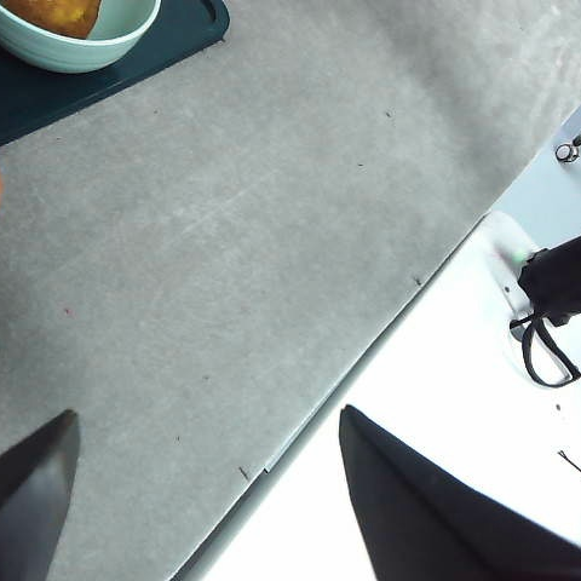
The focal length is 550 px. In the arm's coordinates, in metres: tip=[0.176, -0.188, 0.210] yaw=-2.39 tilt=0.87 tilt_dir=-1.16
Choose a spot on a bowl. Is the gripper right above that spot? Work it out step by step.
Bowl: pixel (75, 50)
Going straight down, the gripper lands at: (77, 499)
Gap right in the picture ≈ -0.034 m
Gap up in the picture ≈ 0.236 m
Picture right, in the arm's axes = (cos(yaw), sin(yaw)) = (cos(-2.39), sin(-2.39)) = (-0.731, -0.683)
Picture up, in the arm's axes = (-sin(yaw), cos(yaw)) = (0.683, -0.731)
Move = gap right × picture right + gap up × picture up = -0.034 × (-0.731, -0.683) + 0.236 × (0.683, -0.731) = (0.186, -0.149) m
Goal = tip + move = (0.176, -0.188) + (0.186, -0.149) = (0.362, -0.337) m
Length of the move = √(0.186² + (-0.149)²) = 0.238 m
Lined up (within 0.02 m)? 0.238 ≥ 0.02, so no
